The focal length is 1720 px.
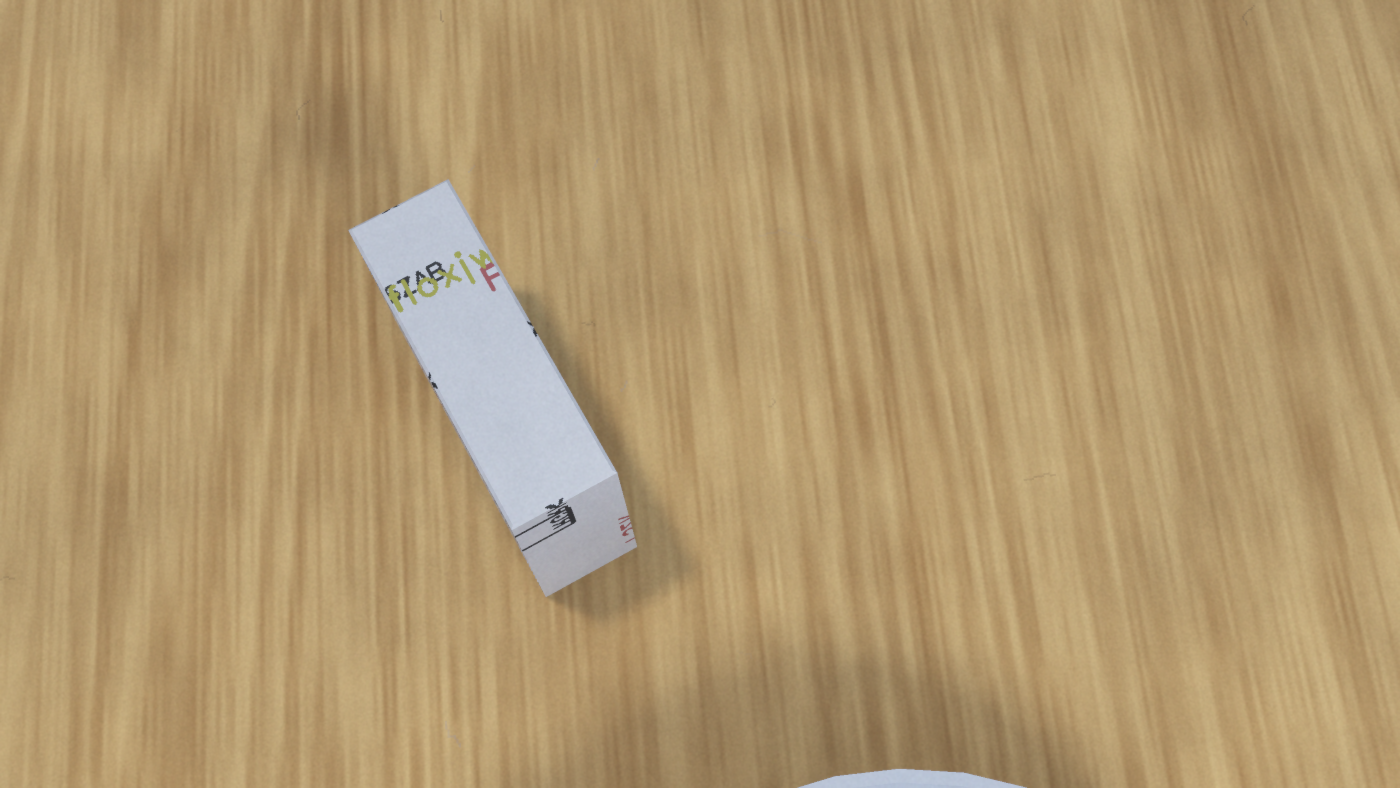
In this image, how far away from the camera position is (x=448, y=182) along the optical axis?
0.42m

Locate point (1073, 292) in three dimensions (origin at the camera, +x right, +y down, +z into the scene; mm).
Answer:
(104, -28, 479)

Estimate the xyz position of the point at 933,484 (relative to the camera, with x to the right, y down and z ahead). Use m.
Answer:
(0.063, 0.024, 0.461)

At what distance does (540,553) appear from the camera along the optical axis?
41.9 cm

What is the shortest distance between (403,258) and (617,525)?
0.09 meters

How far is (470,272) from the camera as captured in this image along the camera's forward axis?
0.41 meters

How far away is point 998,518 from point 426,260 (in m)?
0.17

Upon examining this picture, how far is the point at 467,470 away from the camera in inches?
18.41

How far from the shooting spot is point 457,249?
417 millimetres

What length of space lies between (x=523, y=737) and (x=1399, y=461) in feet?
0.80

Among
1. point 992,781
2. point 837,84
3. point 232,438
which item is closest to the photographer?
point 992,781

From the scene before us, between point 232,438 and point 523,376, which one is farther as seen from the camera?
point 232,438

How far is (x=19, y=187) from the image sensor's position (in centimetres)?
50.3

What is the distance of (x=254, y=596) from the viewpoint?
1.501 ft

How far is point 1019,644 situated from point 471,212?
195 millimetres

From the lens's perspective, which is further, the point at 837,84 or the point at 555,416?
the point at 837,84

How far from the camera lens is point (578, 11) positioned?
0.52m

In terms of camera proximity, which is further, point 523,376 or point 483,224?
point 483,224

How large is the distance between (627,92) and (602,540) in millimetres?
144

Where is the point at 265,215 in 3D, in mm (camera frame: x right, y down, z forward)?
(-125, -52, 497)

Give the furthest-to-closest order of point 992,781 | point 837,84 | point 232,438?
point 837,84 → point 232,438 → point 992,781

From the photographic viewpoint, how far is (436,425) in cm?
47.2
